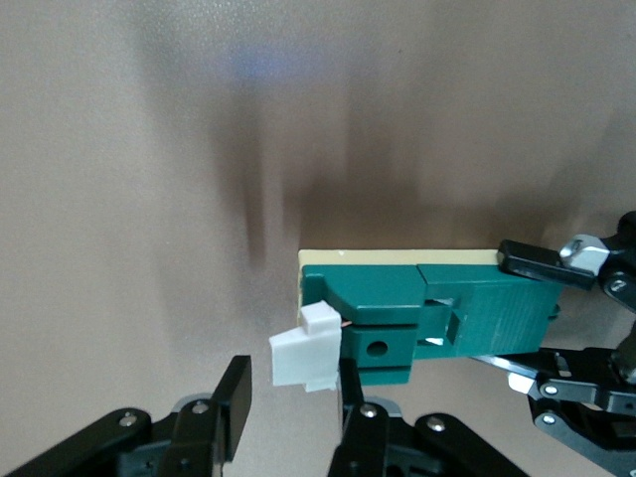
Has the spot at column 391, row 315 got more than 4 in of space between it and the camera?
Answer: Yes
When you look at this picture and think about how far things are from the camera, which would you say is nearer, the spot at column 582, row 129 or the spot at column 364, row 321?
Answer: spot at column 364, row 321
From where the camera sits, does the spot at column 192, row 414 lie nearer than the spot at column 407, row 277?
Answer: Yes
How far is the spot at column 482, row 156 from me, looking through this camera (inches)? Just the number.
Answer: 6.7
